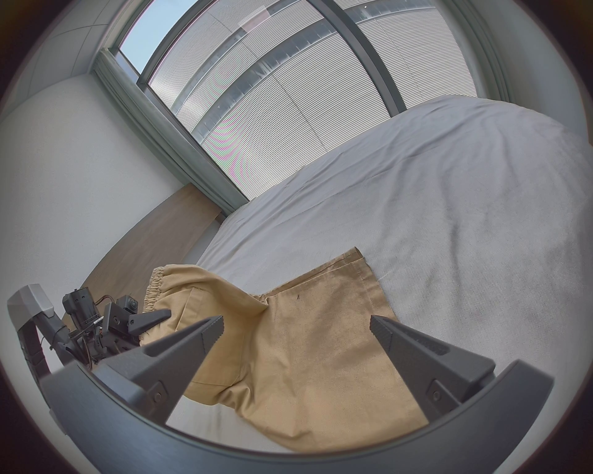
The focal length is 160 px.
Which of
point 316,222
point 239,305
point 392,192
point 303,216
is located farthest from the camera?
point 303,216

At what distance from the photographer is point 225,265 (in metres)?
0.619

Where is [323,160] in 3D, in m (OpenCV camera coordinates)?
(0.159, -0.446, 0.871)

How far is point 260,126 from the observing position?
102.2 centimetres

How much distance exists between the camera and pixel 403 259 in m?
0.203

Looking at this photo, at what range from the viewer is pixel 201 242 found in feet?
3.862

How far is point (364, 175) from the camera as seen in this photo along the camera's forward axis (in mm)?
442

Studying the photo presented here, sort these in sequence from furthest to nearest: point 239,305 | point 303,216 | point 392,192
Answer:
1. point 303,216
2. point 392,192
3. point 239,305

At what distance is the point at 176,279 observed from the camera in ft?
0.657

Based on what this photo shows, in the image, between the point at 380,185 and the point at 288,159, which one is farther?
the point at 288,159

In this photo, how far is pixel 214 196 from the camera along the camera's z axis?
1.275 metres

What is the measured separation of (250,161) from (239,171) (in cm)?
13.8

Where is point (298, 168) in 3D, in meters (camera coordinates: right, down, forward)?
(0.019, -0.542, 1.206)

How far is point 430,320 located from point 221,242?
38.57 inches

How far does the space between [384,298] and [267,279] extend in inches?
10.73

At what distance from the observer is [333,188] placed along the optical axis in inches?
20.07

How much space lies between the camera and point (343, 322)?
202 millimetres

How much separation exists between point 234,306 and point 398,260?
0.277 metres

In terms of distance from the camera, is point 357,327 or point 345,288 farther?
point 345,288

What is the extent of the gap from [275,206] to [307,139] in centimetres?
68.1

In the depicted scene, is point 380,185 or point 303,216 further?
point 303,216

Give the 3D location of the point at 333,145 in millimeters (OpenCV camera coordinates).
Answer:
(279, -673, 1065)

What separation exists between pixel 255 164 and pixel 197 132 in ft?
1.952
